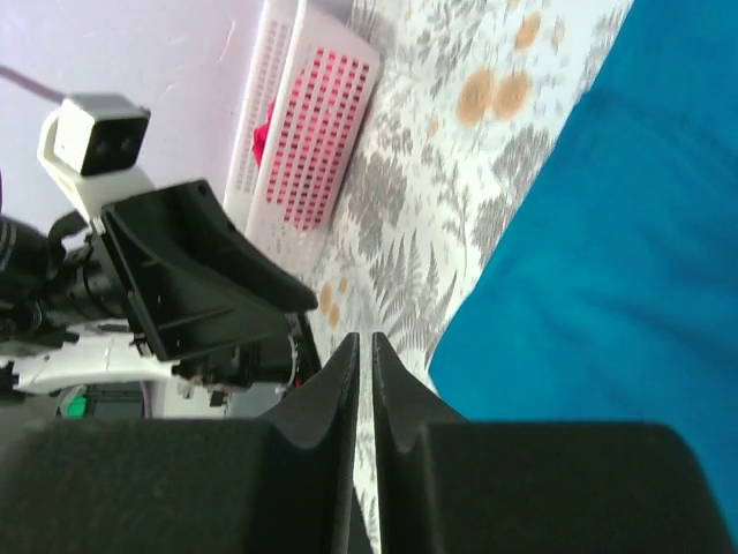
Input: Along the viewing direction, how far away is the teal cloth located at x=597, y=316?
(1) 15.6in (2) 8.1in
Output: (2) 8.1in
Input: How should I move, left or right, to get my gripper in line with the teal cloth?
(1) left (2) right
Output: (2) right
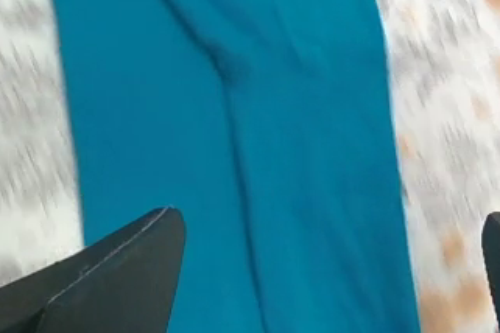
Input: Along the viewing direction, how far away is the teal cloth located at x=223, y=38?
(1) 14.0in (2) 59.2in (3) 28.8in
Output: (1) 14.0in
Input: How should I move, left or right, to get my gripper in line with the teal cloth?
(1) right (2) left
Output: (2) left
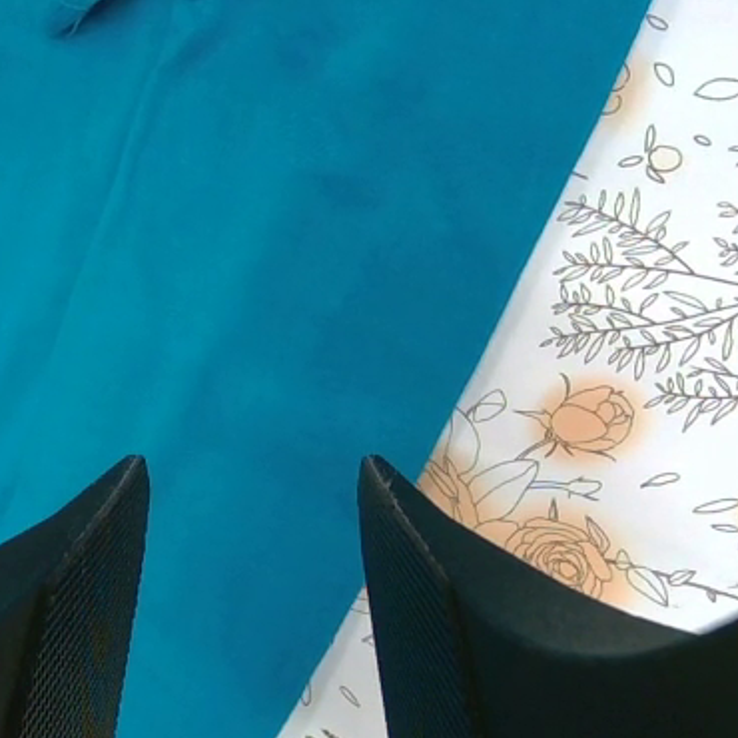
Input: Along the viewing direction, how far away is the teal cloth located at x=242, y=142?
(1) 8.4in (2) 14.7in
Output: (1) 8.4in
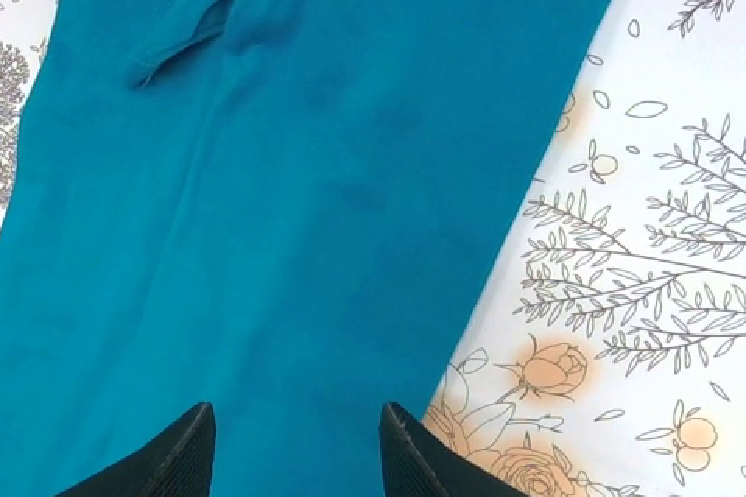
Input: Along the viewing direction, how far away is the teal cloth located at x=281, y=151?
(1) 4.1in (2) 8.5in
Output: (2) 8.5in
